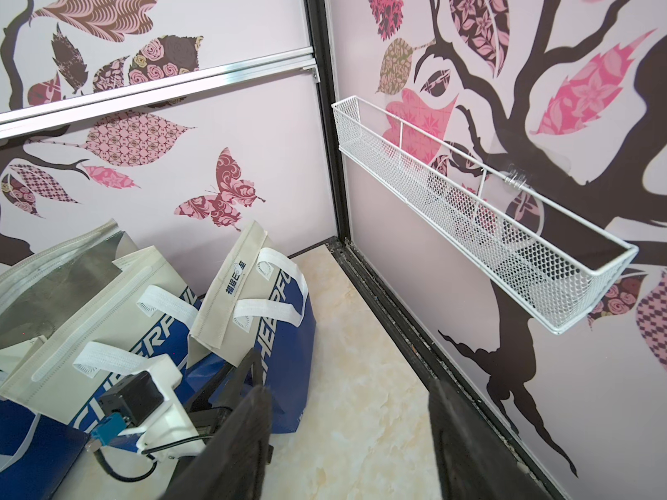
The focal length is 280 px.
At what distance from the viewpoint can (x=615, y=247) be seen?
21.6 centimetres

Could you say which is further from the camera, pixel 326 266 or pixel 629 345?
pixel 326 266

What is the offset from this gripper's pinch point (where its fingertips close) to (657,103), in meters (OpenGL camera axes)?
(0.204, 0.136, -0.070)

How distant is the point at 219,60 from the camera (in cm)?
50.0

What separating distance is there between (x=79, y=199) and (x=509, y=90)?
69.5 centimetres

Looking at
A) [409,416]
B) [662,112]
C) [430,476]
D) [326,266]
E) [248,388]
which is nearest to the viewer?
[662,112]

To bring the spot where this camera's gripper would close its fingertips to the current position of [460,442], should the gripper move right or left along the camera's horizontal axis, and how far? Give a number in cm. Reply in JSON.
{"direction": "right", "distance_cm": 2.8}

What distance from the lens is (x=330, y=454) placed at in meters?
0.438

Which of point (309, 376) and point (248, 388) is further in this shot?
point (309, 376)

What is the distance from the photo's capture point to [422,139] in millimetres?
382

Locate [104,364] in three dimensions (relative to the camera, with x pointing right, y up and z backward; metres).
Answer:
(-0.275, -0.128, -0.359)

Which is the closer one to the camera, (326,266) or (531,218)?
(531,218)

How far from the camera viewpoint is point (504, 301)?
363mm

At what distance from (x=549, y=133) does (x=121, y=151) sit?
2.116ft

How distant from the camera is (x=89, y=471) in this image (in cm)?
47.4

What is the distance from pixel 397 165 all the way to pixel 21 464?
0.644m

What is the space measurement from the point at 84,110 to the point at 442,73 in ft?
1.733

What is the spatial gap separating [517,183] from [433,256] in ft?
0.723

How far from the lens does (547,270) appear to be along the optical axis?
238 mm

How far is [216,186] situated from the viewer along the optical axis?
0.623m

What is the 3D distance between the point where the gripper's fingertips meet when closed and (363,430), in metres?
0.421

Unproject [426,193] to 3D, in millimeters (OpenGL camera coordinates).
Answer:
(137, 77, -402)

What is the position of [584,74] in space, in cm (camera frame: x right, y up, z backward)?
(18.8, 12.2, -19.5)

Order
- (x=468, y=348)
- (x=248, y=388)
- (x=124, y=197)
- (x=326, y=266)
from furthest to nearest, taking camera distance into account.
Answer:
1. (x=326, y=266)
2. (x=124, y=197)
3. (x=468, y=348)
4. (x=248, y=388)

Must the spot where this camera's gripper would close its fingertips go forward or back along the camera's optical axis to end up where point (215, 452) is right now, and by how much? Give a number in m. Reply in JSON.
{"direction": "back", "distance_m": 0.026}

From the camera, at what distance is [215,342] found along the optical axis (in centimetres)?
33.0

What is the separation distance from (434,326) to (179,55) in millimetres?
658
